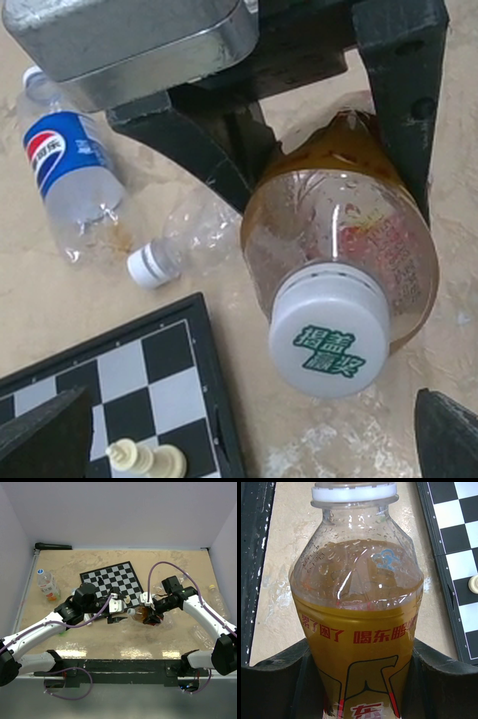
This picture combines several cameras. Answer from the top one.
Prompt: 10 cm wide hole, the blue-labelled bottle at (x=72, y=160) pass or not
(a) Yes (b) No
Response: a

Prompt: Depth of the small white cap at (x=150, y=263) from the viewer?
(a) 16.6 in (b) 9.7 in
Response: a

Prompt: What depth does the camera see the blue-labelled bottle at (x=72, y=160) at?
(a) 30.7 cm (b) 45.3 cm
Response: b

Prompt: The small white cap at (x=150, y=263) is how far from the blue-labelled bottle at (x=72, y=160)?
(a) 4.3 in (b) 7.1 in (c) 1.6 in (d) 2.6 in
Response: a

